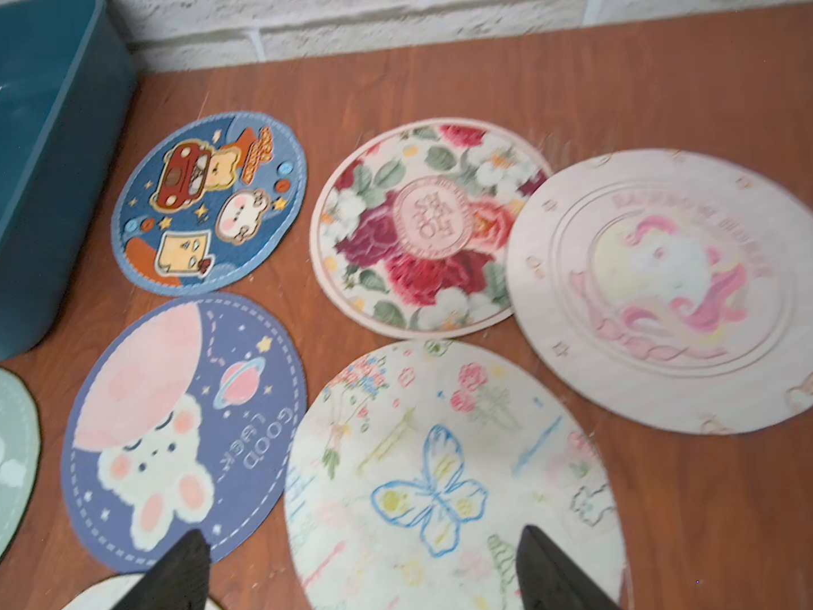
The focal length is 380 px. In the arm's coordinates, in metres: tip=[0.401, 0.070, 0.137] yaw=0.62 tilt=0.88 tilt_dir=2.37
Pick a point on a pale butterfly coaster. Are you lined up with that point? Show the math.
Pale butterfly coaster: at (445, 488)
Going straight down, the gripper lands at: (415, 527)
Error right in the picture: about 0.017 m
Error up in the picture: about 0.019 m
Picture right, in the arm's axes = (cos(yaw), sin(yaw)) = (cos(0.62), sin(0.62)) = (0.814, 0.581)
Picture up, in the arm's axes = (-sin(yaw), cos(yaw)) = (-0.581, 0.814)
Move = error right * picture right + error up * picture up = 0.017 * (0.814, 0.581) + 0.019 * (-0.581, 0.814) = (0.003, 0.025) m
New position = tip + move = (0.401, 0.070) + (0.003, 0.025) = (0.404, 0.095) m
Distance to move = sqrt(0.003^2 + 0.025^2) = 0.025 m
Lined up (within 0.02 m)? 0.025 >= 0.02, so no
